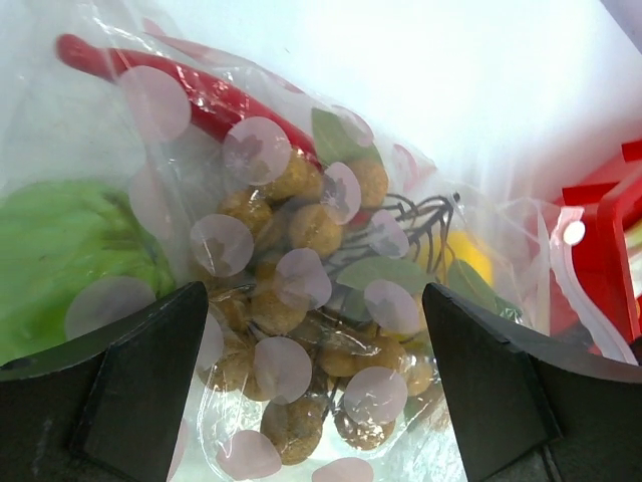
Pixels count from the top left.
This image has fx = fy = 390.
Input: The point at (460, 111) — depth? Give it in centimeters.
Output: Maybe 30 cm.
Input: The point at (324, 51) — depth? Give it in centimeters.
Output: Maybe 24 cm.
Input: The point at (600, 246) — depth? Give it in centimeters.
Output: Maybe 30 cm.
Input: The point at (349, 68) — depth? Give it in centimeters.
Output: Maybe 25 cm.
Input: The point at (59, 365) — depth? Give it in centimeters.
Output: Maybe 7 cm.
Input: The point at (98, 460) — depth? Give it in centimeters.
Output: Maybe 8 cm.
